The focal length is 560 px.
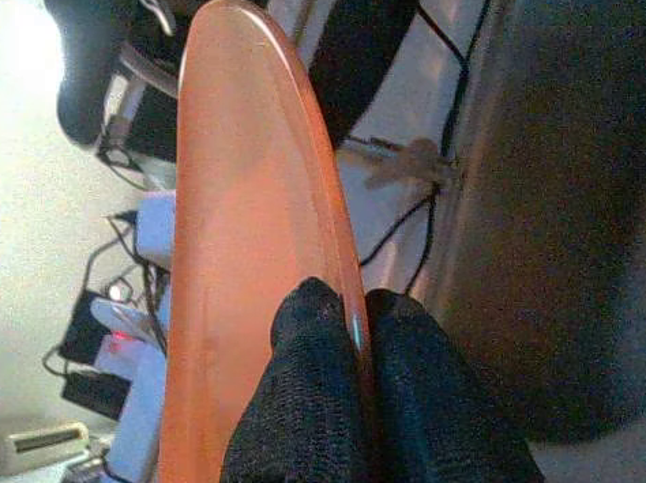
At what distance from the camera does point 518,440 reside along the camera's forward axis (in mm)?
64

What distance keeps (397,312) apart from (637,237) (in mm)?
445

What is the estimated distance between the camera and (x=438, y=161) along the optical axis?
516 millimetres

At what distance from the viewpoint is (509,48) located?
513mm

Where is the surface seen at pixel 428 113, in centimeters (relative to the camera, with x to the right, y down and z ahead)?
(11.5, -13.8, 60.4)

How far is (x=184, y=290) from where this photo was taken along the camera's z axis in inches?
10.28

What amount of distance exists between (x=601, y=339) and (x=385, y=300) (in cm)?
40.0

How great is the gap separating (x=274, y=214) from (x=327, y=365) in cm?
10.7

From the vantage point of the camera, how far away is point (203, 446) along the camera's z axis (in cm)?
23.7

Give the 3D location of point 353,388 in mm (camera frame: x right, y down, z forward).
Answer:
(4, 19, 69)

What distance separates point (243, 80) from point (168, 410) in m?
0.17

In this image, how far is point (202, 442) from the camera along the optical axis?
0.24 metres

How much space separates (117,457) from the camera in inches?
19.55

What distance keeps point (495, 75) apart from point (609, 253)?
0.624ft

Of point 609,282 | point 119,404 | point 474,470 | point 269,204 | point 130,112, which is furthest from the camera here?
point 130,112

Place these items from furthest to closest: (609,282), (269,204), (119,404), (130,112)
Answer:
(130,112) → (119,404) → (609,282) → (269,204)

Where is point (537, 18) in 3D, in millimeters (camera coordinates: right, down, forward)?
(196, -204, 511)

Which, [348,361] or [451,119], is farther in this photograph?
[451,119]

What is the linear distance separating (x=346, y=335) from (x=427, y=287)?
43.0 centimetres

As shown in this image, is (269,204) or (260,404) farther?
(269,204)

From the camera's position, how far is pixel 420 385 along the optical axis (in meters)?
0.07

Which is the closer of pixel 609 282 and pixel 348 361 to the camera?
pixel 348 361

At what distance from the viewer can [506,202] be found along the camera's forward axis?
47.6 cm
